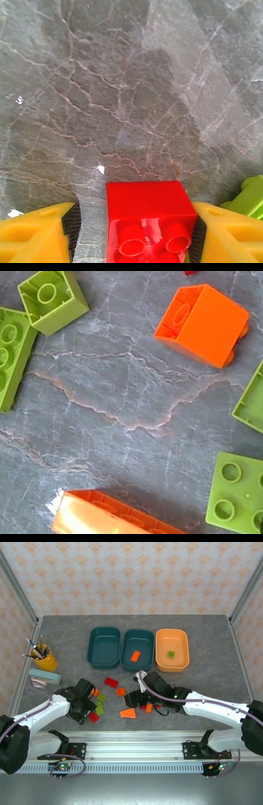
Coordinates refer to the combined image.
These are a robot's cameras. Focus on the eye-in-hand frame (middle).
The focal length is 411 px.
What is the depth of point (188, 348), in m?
0.195
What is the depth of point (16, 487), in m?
0.243
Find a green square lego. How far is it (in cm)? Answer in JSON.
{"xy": [247, 494], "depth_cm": 17.3}
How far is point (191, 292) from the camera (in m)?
0.213
